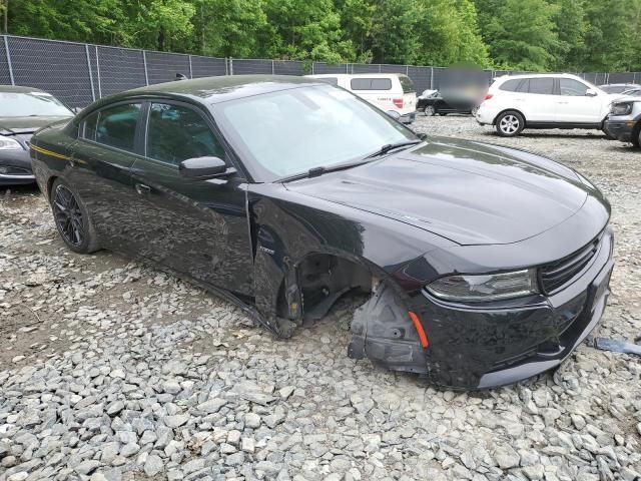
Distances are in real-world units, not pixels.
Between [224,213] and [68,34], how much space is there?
2039 cm

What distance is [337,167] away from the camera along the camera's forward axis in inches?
125

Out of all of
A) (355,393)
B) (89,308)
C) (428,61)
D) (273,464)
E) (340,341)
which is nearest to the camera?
(273,464)

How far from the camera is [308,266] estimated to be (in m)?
2.96

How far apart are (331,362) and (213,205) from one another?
1.19m

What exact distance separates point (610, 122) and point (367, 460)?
32.8 feet

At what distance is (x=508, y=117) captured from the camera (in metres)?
13.5

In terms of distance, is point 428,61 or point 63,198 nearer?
point 63,198

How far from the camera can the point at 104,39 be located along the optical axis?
21938mm

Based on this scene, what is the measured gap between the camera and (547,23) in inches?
1577

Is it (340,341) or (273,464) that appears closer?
(273,464)

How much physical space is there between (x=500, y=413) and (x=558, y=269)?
2.43ft

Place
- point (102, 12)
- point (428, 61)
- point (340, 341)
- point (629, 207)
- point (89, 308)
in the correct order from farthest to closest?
point (428, 61) > point (102, 12) > point (629, 207) > point (89, 308) > point (340, 341)

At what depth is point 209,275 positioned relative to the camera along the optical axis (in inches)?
140

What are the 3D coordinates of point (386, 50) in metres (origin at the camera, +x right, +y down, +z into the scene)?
(4.15, -12.00, 33.31)

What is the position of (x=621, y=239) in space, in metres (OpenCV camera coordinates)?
(2.83, 0.00, 4.95)

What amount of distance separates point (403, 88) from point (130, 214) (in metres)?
14.8

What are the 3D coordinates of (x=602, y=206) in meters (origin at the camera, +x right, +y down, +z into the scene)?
(1.60, -0.19, 2.98)

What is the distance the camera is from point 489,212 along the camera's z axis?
2.60 meters

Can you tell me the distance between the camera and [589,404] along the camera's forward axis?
2553 millimetres

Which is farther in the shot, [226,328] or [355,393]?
[226,328]

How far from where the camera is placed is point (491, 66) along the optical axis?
38.7 meters

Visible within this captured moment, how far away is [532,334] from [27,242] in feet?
16.9
